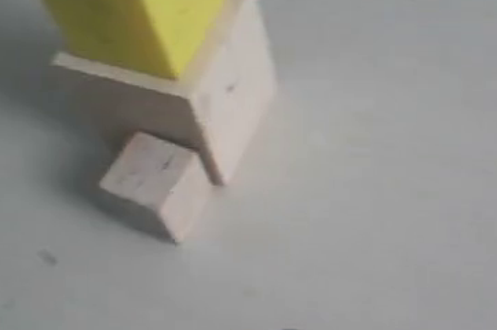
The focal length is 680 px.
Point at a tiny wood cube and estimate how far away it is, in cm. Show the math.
Location: (157, 183)
Endpoints: (116, 160), (200, 211)
Size in the image = √((200 - 116)² + (211 - 160)²) = 98 px
Real size ≈ 5.3 cm
Distance from the camera = focal length · real size / size in the image = 680 · 5.3 / 98 = 36.8 cm
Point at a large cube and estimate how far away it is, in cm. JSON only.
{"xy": [209, 112], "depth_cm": 33.8}
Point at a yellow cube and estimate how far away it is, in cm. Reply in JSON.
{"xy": [142, 15], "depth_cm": 29.3}
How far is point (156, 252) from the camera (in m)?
0.371
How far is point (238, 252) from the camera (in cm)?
36.2
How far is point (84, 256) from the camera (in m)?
0.377
